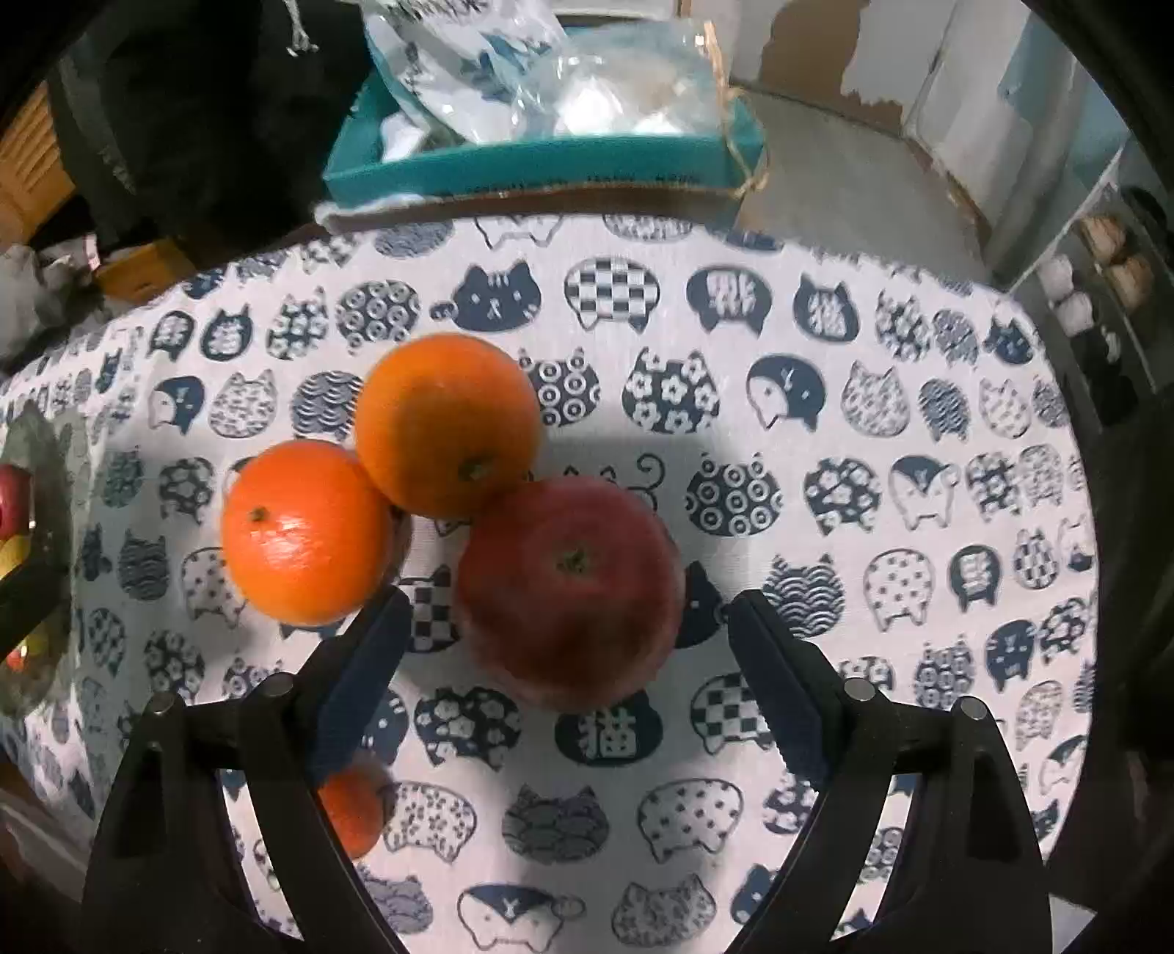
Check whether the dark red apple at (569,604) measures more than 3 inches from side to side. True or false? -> false
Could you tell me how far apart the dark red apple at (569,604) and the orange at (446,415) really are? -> 2.4 inches
